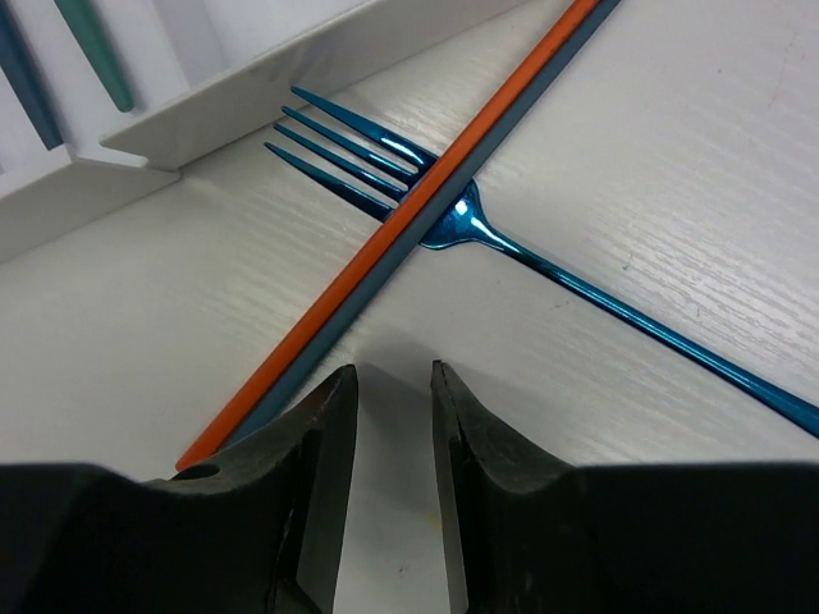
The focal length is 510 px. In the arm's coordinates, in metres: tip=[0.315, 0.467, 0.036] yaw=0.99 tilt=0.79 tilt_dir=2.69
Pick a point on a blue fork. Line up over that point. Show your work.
Blue fork: at (462, 224)
Going straight down, the gripper lands at: (396, 373)
Error right in the picture ≈ 0.021 m
Error up in the picture ≈ 0.043 m
Picture right, in the arm's axes = (cos(yaw), sin(yaw)) = (cos(0.99), sin(0.99)) = (0.549, 0.836)
Picture up, in the arm's axes = (-sin(yaw), cos(yaw)) = (-0.836, 0.549)
Move = error right × picture right + error up × picture up = 0.021 × (0.549, 0.836) + 0.043 × (-0.836, 0.549) = (-0.024, 0.041) m
Target = tip + move = (0.315, 0.467) + (-0.024, 0.041) = (0.291, 0.508) m
Length of the move = √((-0.024)² + 0.041²) = 0.048 m
Lined up before the move (within 0.02 m)? 0.048 ≥ 0.02, so no
